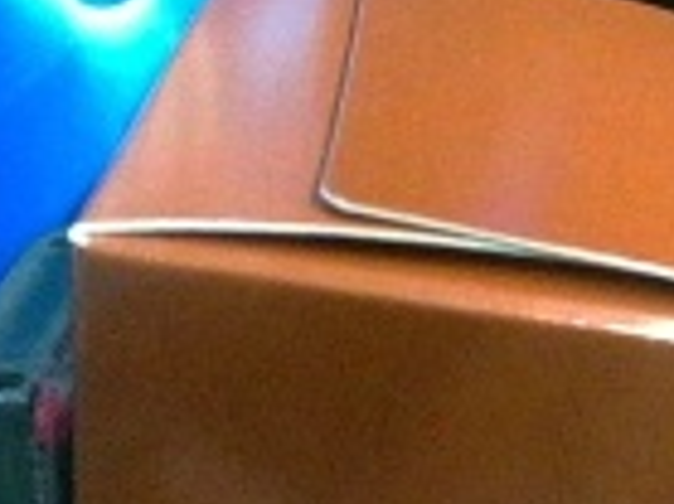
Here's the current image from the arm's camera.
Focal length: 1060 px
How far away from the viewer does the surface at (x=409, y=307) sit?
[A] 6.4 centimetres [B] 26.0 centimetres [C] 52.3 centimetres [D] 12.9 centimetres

A

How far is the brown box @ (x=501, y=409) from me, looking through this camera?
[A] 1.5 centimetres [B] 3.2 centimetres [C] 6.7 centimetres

C

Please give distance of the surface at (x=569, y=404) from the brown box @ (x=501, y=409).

0.4 centimetres

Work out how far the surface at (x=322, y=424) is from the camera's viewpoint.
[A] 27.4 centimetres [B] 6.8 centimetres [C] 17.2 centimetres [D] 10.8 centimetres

B

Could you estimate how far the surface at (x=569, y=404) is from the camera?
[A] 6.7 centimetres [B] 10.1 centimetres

A

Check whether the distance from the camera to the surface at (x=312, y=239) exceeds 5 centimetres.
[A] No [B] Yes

B

